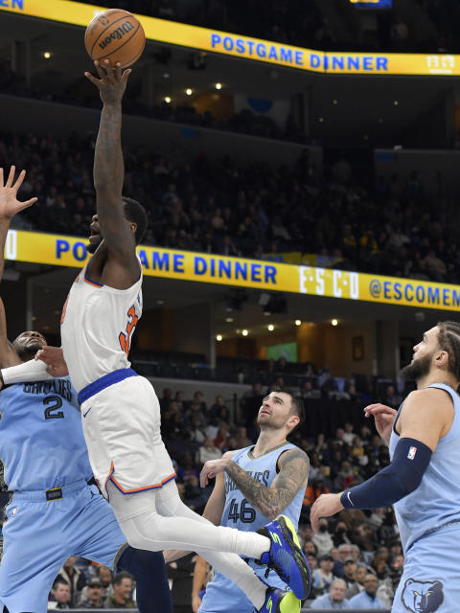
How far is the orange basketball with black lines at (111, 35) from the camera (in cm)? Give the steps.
Endpoints: (84, 38), (145, 38)
Real span ≈ 30.3 cm
Span in pixels = 145 - 84 = 61 px
Focal length ≈ 1100 px
Depth = focal length · real span / span in pixels = 1100 · 30.3 / 61 = 546.4 cm
